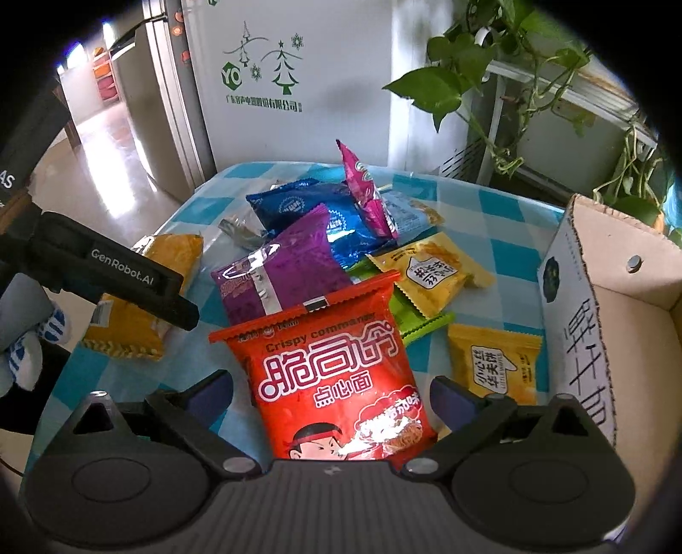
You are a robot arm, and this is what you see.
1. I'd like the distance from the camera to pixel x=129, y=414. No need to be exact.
7 cm
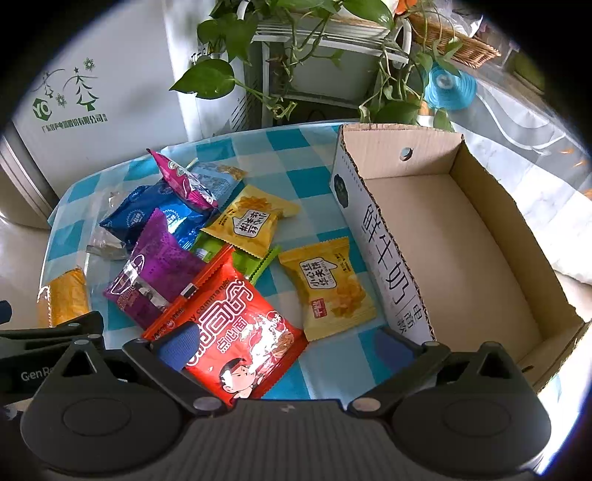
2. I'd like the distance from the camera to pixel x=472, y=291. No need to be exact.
24 cm
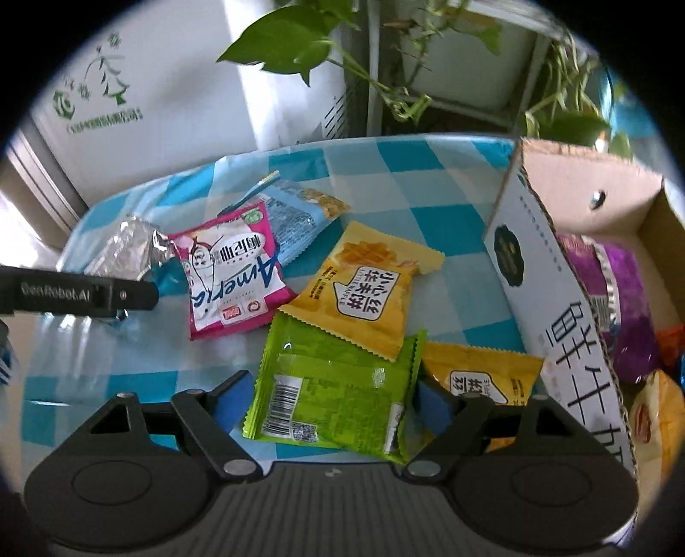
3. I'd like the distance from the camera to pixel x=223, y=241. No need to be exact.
19 cm
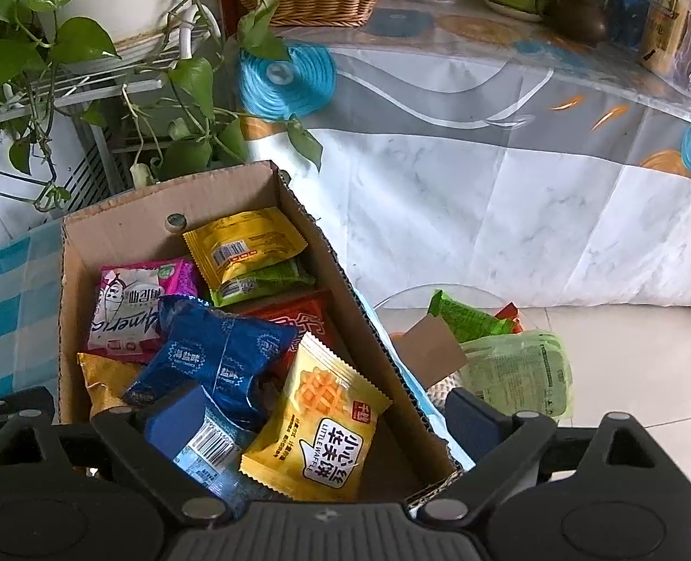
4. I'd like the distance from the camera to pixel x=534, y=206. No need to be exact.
52 cm
